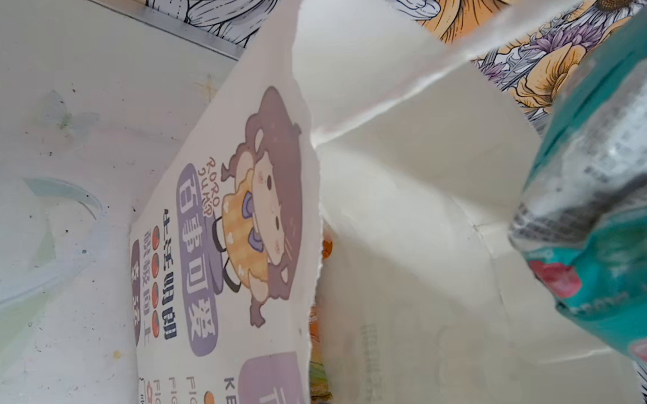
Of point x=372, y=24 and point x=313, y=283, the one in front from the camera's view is point x=313, y=283.
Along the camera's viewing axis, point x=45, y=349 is 0.251 m out.
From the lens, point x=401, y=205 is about 0.262 m away.
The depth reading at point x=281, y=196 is 0.119 m.
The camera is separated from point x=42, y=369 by 0.246 m.
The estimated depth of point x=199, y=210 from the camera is 0.181 m.
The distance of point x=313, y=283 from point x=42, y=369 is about 0.253 m.
